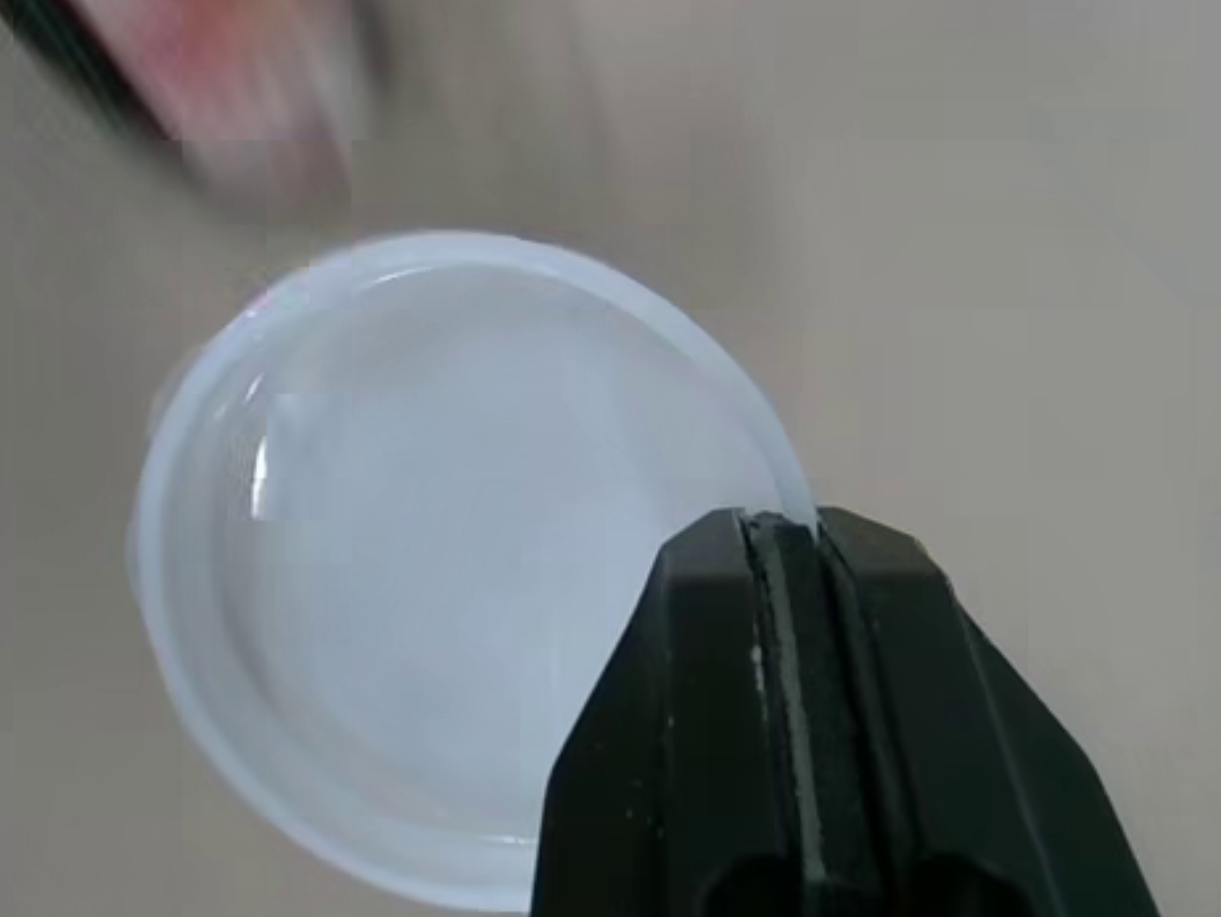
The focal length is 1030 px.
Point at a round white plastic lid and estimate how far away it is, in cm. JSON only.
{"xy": [421, 474], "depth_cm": 11.7}
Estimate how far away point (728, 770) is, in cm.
6.1
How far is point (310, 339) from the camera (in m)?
0.11
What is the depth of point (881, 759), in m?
0.06
